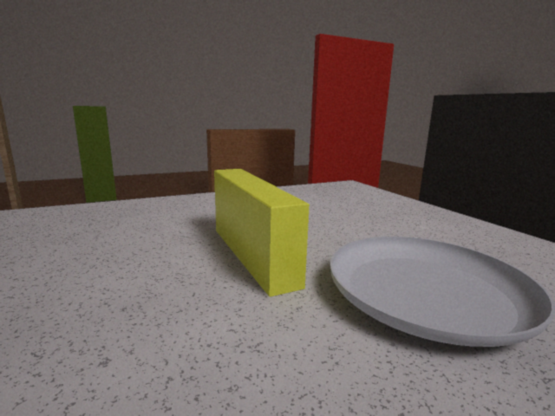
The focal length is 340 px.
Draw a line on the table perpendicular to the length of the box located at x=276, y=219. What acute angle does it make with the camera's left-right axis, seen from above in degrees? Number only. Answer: 25
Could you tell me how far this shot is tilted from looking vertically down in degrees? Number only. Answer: 73
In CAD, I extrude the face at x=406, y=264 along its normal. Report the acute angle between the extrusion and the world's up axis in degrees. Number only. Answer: 0
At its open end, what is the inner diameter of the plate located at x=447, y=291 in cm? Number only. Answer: 13.9
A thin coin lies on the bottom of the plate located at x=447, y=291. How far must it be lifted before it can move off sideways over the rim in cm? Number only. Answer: 1.5
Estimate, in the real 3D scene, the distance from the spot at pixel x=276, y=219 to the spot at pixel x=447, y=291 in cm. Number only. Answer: 13.8
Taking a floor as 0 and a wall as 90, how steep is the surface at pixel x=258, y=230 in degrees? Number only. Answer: 90
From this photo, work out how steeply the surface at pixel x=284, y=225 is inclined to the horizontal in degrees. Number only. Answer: 90
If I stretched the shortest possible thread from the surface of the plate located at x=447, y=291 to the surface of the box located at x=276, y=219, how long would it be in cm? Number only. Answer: 1.8
